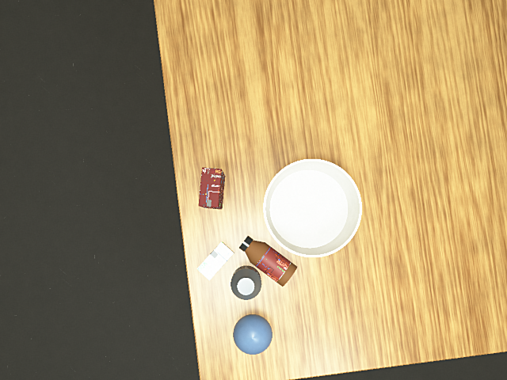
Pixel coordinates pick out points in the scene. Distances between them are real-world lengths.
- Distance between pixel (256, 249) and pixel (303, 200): 14 cm
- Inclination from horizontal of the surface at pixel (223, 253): 0°
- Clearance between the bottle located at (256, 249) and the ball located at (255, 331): 7 cm
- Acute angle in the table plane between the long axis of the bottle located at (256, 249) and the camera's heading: 57°
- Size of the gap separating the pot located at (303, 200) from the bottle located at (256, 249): 2 cm
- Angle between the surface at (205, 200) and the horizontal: 0°
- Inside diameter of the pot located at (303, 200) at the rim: 17 cm
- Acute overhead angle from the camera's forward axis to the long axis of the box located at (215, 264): 38°
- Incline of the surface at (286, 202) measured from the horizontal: 0°
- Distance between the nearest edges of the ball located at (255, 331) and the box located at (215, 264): 9 cm
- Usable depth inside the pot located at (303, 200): 7 cm
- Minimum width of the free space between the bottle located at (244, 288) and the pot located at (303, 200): 7 cm
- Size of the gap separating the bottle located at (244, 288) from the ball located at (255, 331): 3 cm
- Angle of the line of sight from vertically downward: 3°
